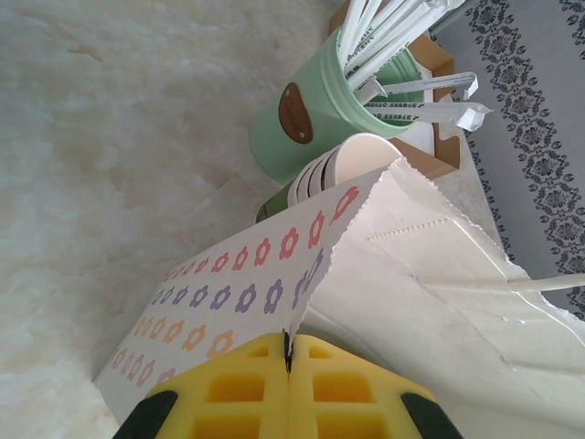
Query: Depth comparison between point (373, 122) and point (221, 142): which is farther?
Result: point (221, 142)
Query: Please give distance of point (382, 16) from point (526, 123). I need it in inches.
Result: 19.0 inches
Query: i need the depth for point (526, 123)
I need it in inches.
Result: 25.2 inches
